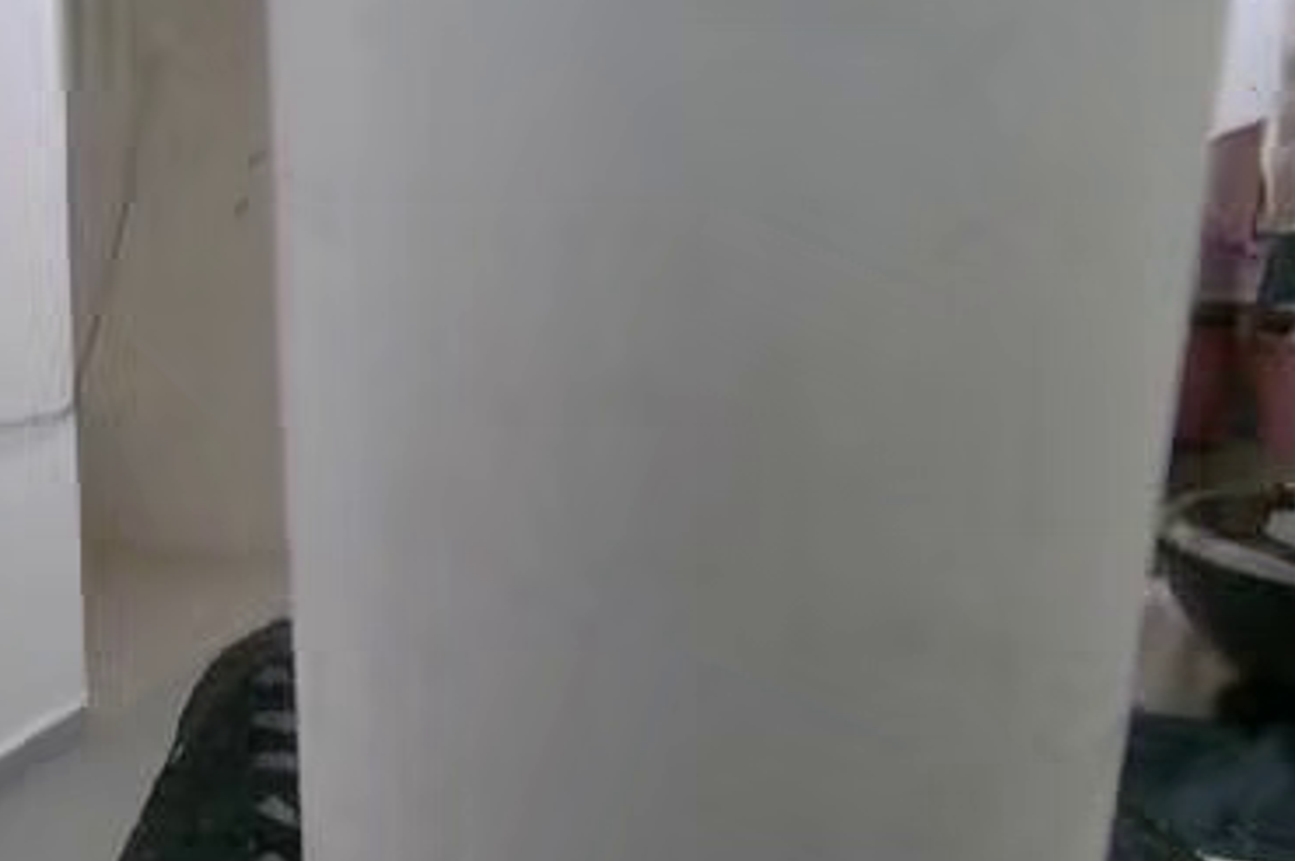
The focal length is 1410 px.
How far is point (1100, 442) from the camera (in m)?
0.06
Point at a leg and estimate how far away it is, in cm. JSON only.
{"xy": [733, 600], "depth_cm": 5.4}
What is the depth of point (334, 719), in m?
0.06
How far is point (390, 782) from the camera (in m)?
0.06
